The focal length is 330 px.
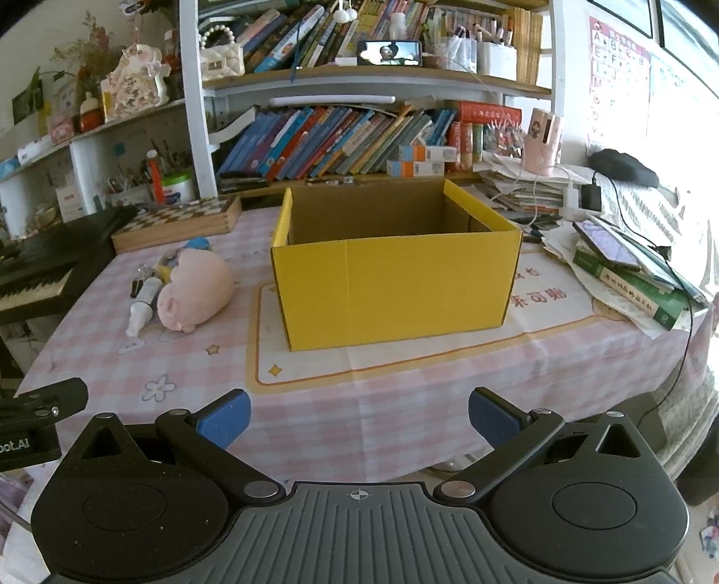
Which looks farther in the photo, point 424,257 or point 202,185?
point 202,185

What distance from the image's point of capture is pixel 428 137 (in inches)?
31.50

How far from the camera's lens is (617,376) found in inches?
15.00

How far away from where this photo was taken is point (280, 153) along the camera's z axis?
0.763m

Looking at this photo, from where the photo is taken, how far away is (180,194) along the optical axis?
74.5cm

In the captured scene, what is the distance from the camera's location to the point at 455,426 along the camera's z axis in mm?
346

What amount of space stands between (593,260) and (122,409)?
65.6 cm

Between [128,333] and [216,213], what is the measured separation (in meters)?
0.327

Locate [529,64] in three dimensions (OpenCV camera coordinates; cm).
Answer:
(47.7, -69.8, 67.1)

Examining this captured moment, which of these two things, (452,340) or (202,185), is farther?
(202,185)

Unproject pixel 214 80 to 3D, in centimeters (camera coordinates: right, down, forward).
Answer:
(-33.0, -51.7, 57.1)

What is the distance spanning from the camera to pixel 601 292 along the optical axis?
15.93 inches

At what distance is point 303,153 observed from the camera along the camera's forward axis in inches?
30.48

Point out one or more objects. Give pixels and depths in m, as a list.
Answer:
- cream mat (404, 359): 0.327 m
- yellow box (396, 287): 0.310 m

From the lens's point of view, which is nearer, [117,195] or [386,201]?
[386,201]

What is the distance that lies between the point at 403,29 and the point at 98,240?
866mm

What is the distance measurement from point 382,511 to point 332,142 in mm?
860

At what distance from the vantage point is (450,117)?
78.3 cm
